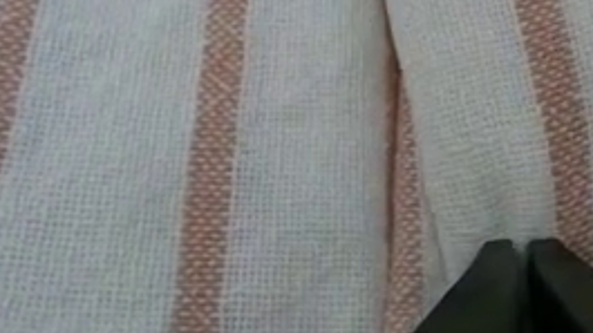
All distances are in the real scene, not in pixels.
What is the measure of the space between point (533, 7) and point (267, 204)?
0.191 ft

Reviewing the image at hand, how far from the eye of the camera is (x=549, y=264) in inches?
3.53

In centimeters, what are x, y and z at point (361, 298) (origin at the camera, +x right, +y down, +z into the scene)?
(1.1, 2.1, 11.6)

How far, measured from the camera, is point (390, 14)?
0.439 feet

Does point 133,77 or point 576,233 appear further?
point 133,77

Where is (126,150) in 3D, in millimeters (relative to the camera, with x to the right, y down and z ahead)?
(-26, -3, 124)

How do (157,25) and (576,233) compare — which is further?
(157,25)

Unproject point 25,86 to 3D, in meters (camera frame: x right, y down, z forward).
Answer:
(-0.043, -0.013, 0.128)

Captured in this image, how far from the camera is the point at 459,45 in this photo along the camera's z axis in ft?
0.41

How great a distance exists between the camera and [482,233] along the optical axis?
0.368ft

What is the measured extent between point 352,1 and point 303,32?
0.01m

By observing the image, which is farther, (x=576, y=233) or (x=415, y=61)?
(x=415, y=61)

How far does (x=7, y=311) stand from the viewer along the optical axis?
114mm

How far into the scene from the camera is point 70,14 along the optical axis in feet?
0.44

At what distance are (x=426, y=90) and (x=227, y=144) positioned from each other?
35 millimetres

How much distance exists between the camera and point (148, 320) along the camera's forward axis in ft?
0.37

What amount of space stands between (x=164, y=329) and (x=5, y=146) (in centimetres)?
3.9

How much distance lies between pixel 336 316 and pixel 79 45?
63 millimetres

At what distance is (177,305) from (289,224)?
0.068 ft

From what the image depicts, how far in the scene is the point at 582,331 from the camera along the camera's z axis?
7.0 centimetres

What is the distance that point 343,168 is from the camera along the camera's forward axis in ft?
0.41
